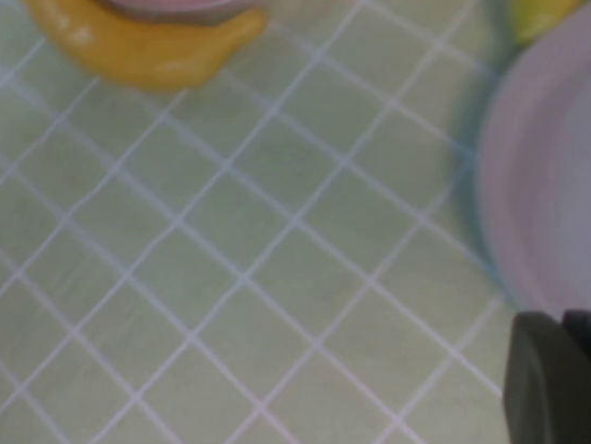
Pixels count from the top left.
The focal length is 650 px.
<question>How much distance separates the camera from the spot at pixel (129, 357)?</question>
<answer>It's roughly 0.323m from the lens.</answer>
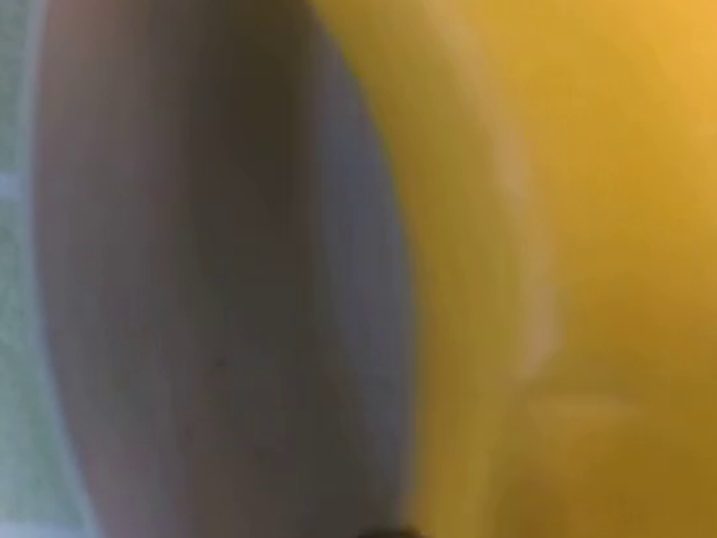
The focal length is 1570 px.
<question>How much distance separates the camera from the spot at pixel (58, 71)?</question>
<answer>It's roughly 0.176m from the lens.</answer>
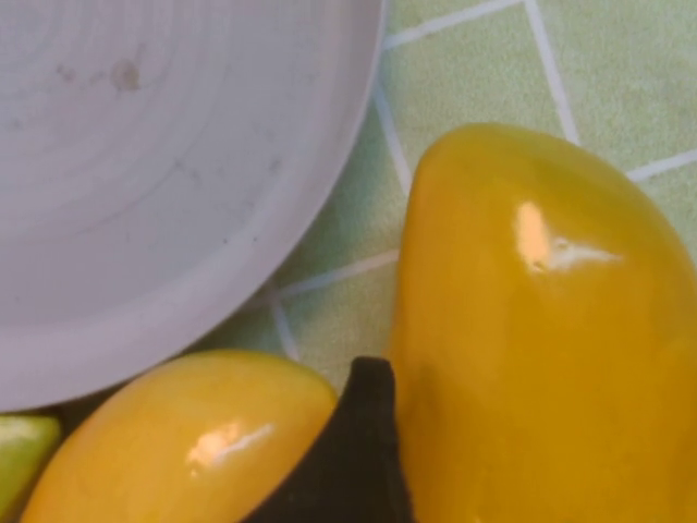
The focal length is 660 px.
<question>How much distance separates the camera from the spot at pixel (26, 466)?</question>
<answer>It's roughly 0.143m from the lens.</answer>
